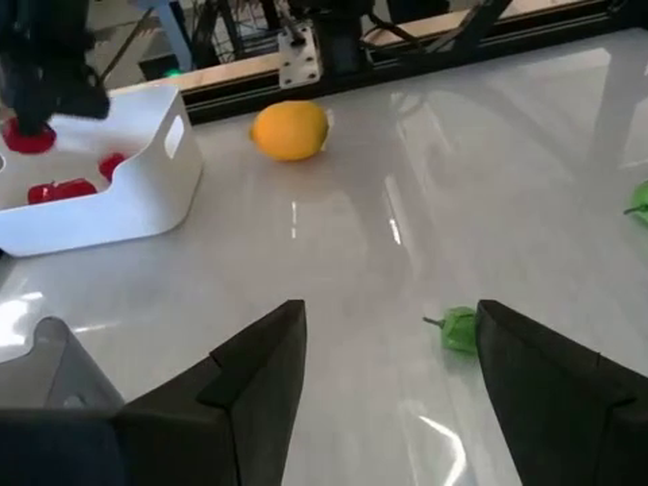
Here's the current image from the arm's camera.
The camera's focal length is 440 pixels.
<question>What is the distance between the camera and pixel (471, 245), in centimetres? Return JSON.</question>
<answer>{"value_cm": 31.4}</answer>
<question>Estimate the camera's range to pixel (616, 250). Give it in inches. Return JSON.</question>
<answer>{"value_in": 11.1}</answer>
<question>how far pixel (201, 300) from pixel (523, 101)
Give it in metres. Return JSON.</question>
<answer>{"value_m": 0.360}</answer>
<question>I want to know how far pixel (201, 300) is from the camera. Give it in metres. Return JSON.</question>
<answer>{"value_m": 0.336}</answer>
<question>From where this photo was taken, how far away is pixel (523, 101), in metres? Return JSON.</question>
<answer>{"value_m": 0.430}</answer>
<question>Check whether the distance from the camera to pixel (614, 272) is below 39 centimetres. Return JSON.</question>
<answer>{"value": true}</answer>
